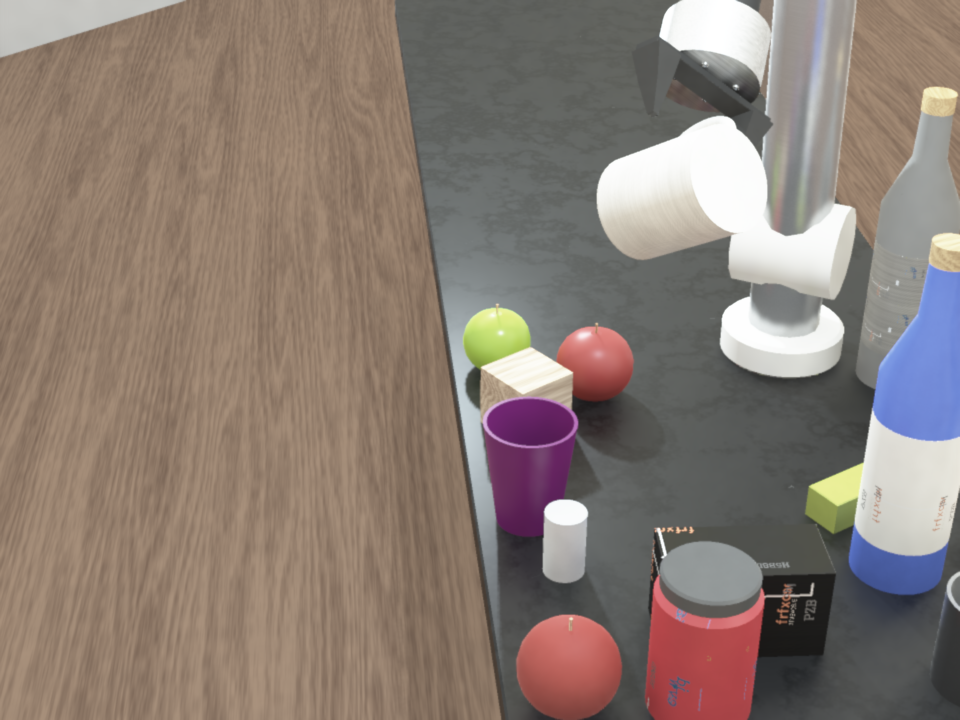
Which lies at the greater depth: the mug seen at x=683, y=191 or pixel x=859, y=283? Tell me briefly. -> Pixel x=859, y=283 is deeper.
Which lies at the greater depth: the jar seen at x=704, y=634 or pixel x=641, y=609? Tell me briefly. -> Pixel x=641, y=609 is deeper.
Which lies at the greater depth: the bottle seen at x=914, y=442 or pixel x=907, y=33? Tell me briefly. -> Pixel x=907, y=33 is deeper.
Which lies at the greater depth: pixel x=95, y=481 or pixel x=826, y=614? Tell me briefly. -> Pixel x=95, y=481 is deeper.
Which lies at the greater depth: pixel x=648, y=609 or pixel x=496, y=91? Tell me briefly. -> Pixel x=496, y=91 is deeper.
